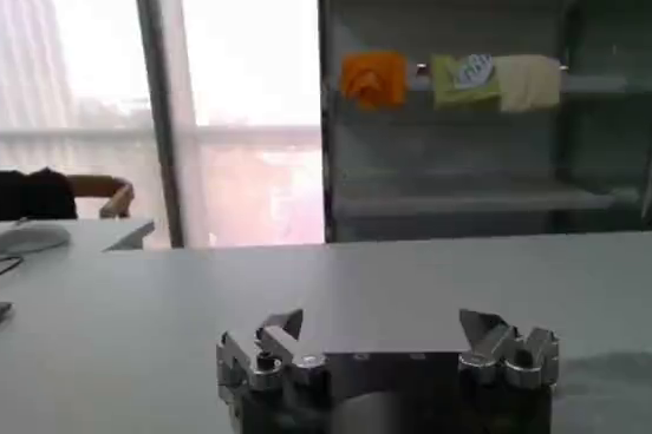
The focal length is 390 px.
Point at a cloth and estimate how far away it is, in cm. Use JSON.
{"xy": [375, 80], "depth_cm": 106.9}
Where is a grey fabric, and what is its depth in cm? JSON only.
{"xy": [630, 392], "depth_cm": 29.8}
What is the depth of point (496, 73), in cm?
111.4
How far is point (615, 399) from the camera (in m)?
0.292
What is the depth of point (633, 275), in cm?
50.9
